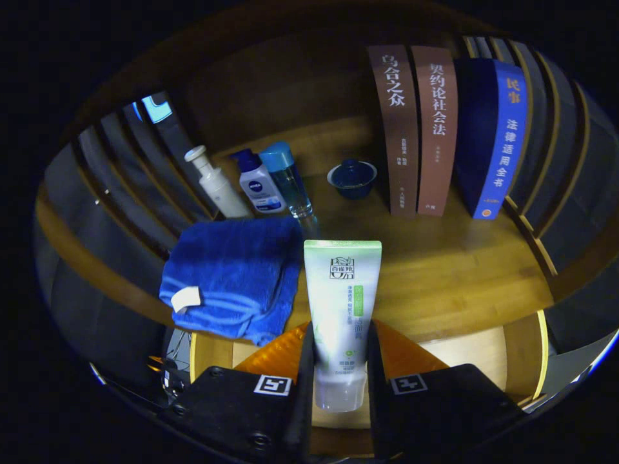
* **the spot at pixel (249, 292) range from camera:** 19.7 cm
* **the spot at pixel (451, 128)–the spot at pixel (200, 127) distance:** 42.6 cm
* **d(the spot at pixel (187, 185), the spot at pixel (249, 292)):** 26.6 cm
